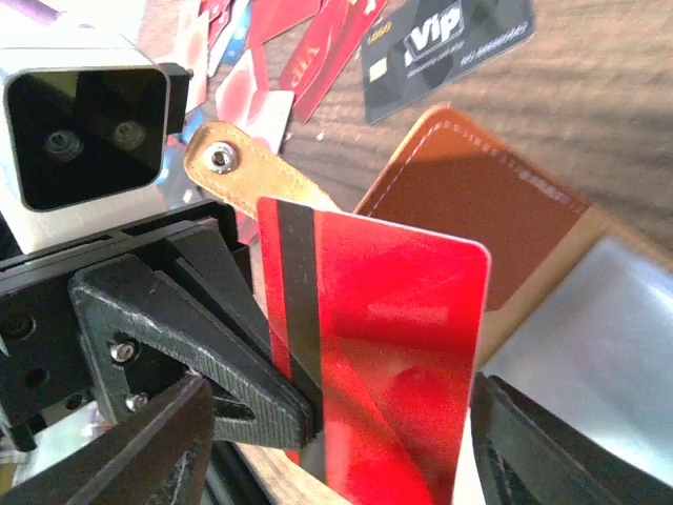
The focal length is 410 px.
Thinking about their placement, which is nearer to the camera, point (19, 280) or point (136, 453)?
point (136, 453)

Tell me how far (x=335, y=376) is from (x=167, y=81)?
0.098 m

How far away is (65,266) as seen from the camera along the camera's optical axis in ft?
0.405

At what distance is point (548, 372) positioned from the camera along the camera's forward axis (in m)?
0.134

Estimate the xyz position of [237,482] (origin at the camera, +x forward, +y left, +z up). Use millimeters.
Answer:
(261, 62, -147)

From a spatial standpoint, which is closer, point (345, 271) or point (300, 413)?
point (345, 271)

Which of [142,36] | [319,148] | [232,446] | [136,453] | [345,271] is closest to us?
[136,453]

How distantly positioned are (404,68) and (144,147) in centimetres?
12.8

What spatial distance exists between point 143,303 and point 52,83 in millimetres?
61

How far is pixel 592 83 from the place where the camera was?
0.444 feet

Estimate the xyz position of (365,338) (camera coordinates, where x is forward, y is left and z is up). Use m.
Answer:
(0.089, -0.007, -0.019)

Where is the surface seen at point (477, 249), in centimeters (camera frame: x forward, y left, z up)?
(6.8, -2.4, 0.0)

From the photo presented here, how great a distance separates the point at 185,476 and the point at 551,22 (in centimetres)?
18.2

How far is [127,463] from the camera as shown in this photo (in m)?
0.061

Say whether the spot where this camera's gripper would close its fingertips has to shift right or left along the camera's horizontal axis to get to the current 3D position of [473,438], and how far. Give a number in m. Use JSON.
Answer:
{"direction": "right", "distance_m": 0.032}

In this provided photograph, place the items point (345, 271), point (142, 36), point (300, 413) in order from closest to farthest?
point (345, 271) → point (300, 413) → point (142, 36)

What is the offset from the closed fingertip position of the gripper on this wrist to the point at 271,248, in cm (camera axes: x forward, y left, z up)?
(0.1, 1.6, 3.5)

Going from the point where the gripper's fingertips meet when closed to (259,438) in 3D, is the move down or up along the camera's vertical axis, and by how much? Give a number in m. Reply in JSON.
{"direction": "down", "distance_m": 0.019}

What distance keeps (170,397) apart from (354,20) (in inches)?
8.75

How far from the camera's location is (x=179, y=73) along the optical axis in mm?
127

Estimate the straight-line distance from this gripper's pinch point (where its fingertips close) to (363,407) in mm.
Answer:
7

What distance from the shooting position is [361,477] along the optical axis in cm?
10.7

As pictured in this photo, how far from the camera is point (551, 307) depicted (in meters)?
0.136

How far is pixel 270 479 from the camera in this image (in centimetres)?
23.4

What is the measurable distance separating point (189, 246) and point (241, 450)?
17.8 cm

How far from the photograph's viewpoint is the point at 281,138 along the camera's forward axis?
267 mm

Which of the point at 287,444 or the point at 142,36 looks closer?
the point at 287,444
